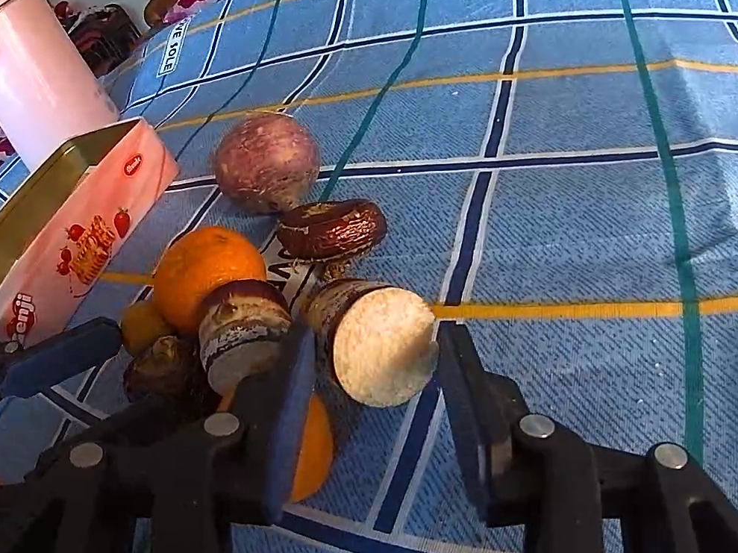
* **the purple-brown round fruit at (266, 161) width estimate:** 5 cm
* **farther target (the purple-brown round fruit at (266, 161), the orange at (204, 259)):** the purple-brown round fruit
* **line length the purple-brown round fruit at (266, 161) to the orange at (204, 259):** 5 cm
